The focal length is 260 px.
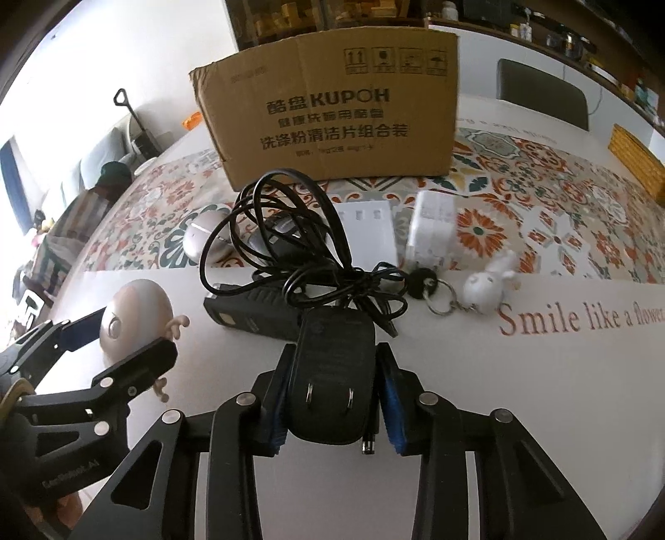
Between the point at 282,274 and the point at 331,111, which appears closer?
the point at 282,274

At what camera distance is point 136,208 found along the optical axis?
12.57 inches

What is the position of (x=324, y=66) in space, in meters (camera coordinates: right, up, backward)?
(-0.009, 0.168, -0.142)

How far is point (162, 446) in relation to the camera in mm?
50

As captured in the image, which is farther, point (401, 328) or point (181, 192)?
point (181, 192)

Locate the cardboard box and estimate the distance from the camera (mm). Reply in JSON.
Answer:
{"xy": [333, 121], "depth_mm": 185}

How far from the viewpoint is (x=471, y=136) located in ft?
0.95

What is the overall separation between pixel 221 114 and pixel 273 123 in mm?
51

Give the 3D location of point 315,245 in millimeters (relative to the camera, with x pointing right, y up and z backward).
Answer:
(-14, 26, -166)

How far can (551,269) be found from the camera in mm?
156

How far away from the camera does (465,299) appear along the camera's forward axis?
142mm

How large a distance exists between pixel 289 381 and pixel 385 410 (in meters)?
0.04

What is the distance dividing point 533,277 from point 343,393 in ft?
0.57

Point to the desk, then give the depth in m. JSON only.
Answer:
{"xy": [540, 395], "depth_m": 0.110}

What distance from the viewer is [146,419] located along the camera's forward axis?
13.2 cm

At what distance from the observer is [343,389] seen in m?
0.08

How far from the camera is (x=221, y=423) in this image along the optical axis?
0.204 feet

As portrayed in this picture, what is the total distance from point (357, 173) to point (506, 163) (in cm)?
20.2

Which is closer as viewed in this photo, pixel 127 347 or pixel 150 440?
pixel 150 440

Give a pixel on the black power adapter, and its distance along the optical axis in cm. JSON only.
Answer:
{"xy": [333, 370], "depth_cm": 8.7}
